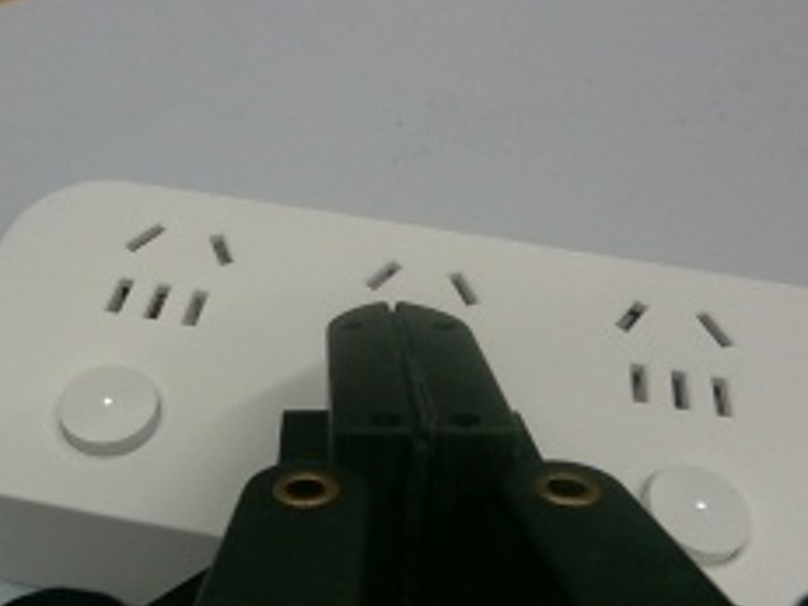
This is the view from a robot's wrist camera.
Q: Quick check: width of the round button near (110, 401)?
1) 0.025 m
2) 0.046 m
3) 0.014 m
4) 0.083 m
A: 3
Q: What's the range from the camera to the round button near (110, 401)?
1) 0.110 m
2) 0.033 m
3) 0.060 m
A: 1
